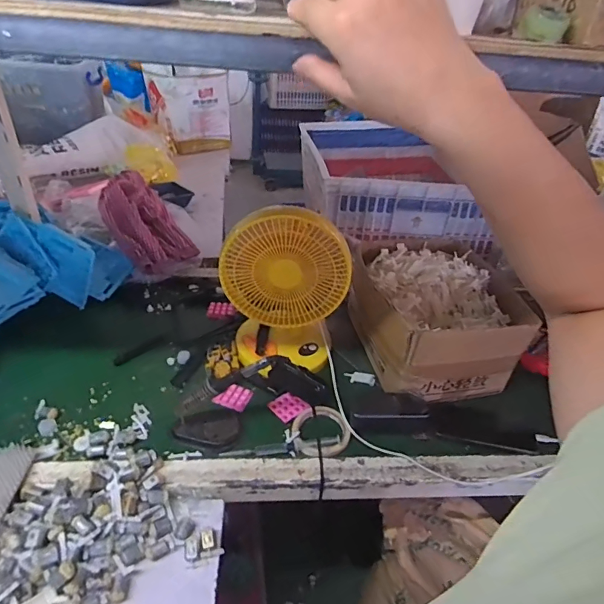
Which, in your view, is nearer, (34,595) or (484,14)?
(484,14)

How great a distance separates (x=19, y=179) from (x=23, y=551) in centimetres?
72.7

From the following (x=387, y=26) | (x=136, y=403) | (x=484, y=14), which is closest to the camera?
(x=387, y=26)

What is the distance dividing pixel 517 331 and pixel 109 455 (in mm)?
709

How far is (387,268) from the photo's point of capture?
2.884 ft

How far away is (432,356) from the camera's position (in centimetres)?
74.0

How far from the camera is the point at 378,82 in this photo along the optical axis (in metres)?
0.275

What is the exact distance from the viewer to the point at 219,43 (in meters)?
0.327

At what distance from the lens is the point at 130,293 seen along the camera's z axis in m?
1.014

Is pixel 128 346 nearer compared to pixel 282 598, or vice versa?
pixel 128 346

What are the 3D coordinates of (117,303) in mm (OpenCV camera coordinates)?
(-418, 3, 986)

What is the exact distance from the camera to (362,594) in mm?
1159

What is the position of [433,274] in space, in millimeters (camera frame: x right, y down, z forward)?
(263, -55, 871)

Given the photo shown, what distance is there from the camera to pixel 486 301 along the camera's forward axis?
83.5 cm

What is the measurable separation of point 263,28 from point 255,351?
62.6 cm

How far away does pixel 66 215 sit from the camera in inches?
44.58

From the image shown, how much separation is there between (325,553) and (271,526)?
0.552 feet

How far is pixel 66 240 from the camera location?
0.917 m

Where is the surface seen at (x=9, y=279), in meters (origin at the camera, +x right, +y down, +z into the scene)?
(-0.554, -0.042, 0.826)

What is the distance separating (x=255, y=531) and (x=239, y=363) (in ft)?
1.674

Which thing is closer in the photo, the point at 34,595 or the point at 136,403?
the point at 34,595

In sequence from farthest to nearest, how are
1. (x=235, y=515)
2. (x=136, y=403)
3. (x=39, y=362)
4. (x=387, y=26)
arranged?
(x=235, y=515), (x=39, y=362), (x=136, y=403), (x=387, y=26)

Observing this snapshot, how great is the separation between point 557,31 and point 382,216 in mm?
1034
